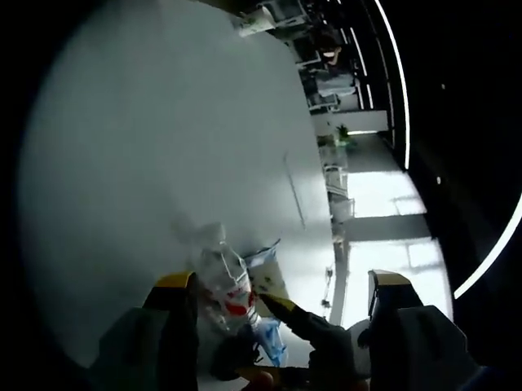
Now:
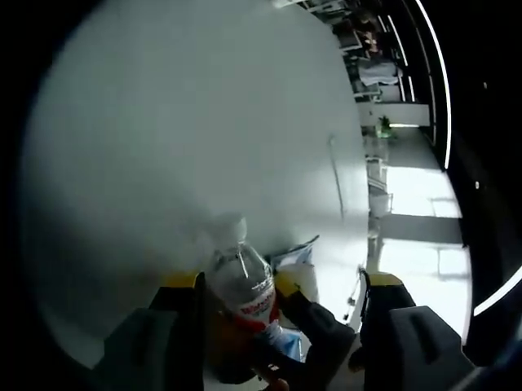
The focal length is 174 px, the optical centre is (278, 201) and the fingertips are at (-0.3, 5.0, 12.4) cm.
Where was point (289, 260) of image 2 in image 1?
[258, 261]
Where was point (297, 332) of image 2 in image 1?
[273, 320]
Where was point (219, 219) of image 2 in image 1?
[201, 228]
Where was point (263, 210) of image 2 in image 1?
[234, 220]
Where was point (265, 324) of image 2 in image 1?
[246, 308]
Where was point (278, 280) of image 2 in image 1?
[252, 274]
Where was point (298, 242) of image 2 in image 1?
[264, 245]
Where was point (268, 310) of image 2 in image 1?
[247, 295]
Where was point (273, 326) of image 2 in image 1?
[252, 311]
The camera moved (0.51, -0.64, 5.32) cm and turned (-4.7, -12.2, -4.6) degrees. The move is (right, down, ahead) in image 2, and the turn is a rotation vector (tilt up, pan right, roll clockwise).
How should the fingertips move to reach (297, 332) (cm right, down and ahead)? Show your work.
In image 1: (273, 320)
Lens distortion: too large to triangulate
Estimated depth ≈ 18.4 cm
Right of the camera ≈ 2.6 cm
Down from the camera ≈ 17.8 cm
From the fingertips = (right, down, depth) - fingertips = (2.6, 17.8, 18.4) - (-0.3, 5.0, 12.4) = (2.9, 12.8, 6.0) cm
Would closing now pinch that exact spot? no
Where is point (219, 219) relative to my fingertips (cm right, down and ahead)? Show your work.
In image 1: (201, 228)
Lens distortion: too large to triangulate
Estimated depth ≈ 16.1 cm
Right of the camera ≈ -5.7 cm
Down from the camera ≈ 1.8 cm
From the fingertips = (right, down, depth) - fingertips = (-5.7, 1.8, 16.1) - (-0.3, 5.0, 12.4) = (-5.4, -3.2, 3.7) cm
Would closing now pinch that exact spot? no
